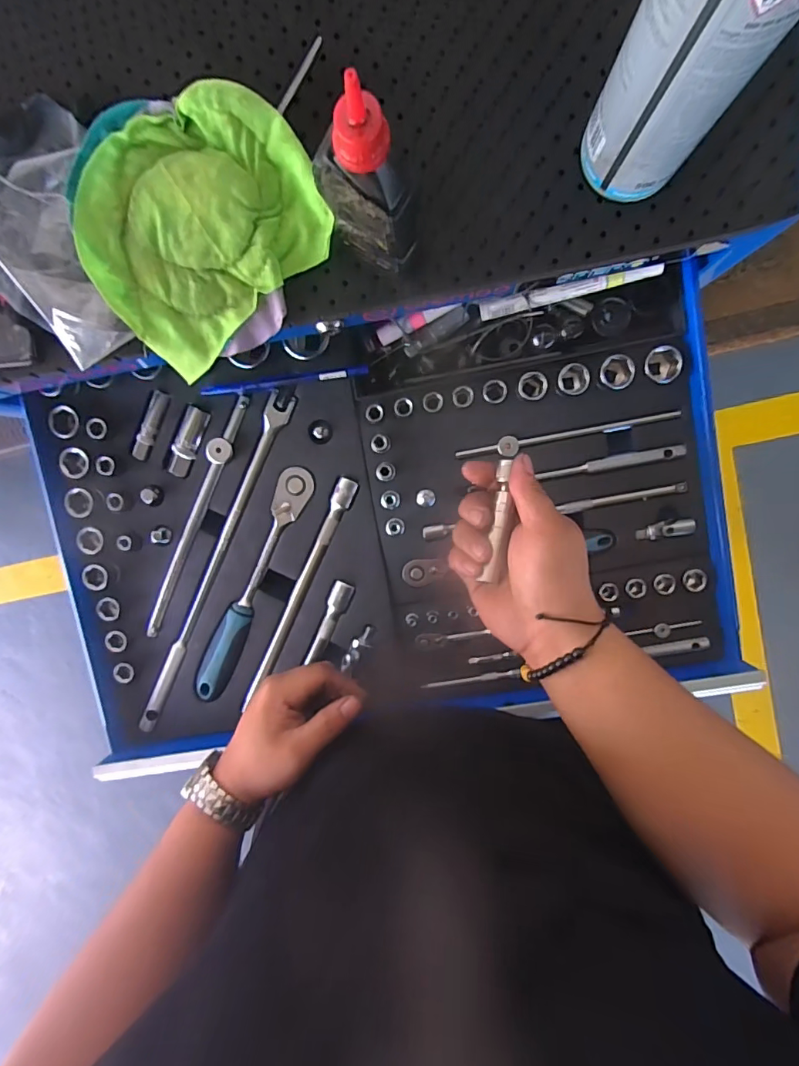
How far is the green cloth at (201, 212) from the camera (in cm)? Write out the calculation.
Edge pixels: (103, 299), (300, 141)
Physical span ≈ 17.2 cm
Span in the image = √((300 - 103)² + (299 - 141)²) = 253 px
Focal length ≈ 480 px
Depth = focal length × physical span / span in the image = 480 × 17.2 / 253 = 32.6 cm
